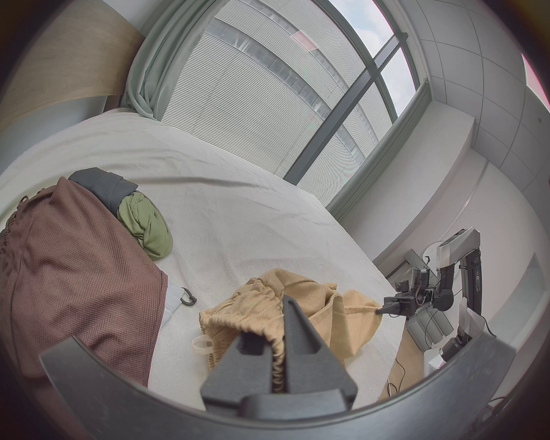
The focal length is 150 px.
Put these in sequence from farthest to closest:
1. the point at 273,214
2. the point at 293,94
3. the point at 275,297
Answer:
the point at 293,94 > the point at 273,214 > the point at 275,297

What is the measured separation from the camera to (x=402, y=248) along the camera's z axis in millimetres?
1904

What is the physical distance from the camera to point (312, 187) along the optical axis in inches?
66.26

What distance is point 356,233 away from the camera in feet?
6.511

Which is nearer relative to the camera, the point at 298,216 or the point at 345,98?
the point at 298,216

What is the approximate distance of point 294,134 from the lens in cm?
128.5

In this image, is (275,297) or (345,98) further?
(345,98)

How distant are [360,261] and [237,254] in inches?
33.14

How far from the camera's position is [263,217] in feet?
1.781

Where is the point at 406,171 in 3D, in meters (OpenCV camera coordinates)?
(1.809, -0.660, 1.548)

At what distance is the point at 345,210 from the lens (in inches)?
79.68

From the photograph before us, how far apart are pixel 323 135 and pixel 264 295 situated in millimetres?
1585

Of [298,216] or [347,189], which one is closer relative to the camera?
[298,216]

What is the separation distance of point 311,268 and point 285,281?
407 millimetres

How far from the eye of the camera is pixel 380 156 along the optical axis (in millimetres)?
1586

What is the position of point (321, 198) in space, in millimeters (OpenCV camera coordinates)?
(605, -275, 1847)

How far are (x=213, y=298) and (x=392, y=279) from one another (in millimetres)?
2800

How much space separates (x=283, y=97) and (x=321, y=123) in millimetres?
497

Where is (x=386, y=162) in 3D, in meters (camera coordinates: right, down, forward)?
(1.566, -0.797, 1.683)

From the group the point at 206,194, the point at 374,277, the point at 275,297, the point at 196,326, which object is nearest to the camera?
the point at 275,297

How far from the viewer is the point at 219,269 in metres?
0.276

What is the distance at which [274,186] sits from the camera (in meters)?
0.993

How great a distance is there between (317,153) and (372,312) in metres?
1.429
